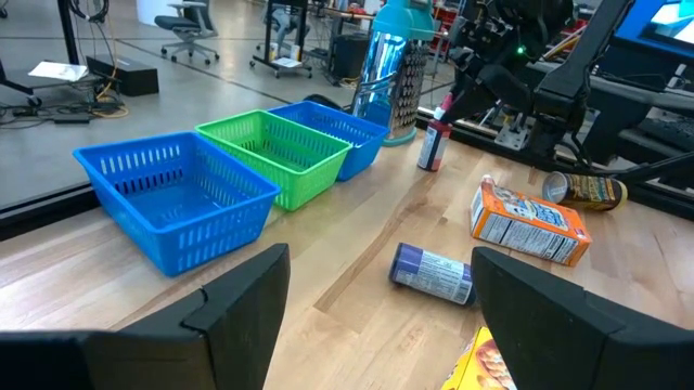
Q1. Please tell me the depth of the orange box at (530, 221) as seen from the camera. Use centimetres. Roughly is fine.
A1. 43 centimeters.

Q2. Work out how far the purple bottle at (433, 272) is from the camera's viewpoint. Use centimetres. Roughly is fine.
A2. 34 centimeters.

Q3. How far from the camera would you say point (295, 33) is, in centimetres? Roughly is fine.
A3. 364 centimeters.

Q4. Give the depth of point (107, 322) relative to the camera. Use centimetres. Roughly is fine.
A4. 27 centimeters.

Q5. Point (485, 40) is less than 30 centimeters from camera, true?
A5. No.

